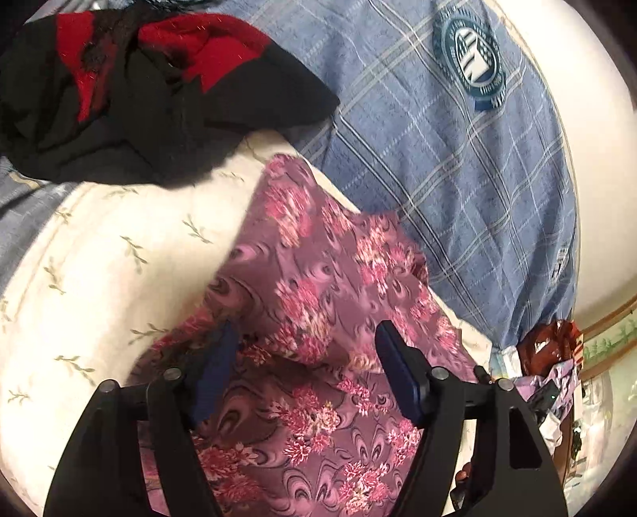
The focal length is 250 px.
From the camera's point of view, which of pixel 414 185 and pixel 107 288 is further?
pixel 414 185

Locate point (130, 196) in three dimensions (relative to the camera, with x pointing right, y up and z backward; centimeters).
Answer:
(-12.1, 4.4, -12.9)

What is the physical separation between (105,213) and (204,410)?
0.14 metres

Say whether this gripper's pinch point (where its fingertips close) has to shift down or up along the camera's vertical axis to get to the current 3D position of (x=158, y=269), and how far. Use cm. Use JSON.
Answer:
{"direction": "up", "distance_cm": 3.0}

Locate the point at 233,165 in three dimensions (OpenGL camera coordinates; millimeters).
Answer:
(-69, 86, -201)

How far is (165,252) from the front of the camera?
5.28 inches

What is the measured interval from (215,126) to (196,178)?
60 mm

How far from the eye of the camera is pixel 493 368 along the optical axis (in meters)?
0.52

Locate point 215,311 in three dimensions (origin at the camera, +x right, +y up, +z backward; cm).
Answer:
(-4.9, -2.6, -11.9)

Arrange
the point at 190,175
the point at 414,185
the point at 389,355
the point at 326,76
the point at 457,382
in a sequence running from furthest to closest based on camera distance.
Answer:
the point at 414,185
the point at 326,76
the point at 190,175
the point at 389,355
the point at 457,382

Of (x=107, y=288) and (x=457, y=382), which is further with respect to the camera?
(x=107, y=288)

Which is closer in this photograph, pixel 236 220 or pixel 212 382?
pixel 212 382

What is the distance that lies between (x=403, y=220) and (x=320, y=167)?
0.14 metres

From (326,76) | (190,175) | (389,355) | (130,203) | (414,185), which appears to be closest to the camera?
(389,355)

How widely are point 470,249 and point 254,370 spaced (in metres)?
0.39

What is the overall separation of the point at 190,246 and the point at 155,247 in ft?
0.08

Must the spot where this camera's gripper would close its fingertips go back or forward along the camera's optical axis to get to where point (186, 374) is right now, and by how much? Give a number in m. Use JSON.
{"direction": "back", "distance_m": 0.065}

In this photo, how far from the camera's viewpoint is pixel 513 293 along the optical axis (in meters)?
0.42

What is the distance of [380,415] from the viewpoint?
0.19 meters

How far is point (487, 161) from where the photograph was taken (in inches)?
10.83

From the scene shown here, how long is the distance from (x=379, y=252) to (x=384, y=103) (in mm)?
184

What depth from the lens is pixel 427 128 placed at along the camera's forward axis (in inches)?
10.07

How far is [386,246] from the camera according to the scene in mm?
307

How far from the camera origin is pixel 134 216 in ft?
0.42

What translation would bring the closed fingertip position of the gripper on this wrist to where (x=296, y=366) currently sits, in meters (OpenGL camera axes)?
(-0.010, -0.036, -0.026)

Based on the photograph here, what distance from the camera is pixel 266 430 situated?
122mm

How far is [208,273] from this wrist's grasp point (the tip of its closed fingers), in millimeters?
72
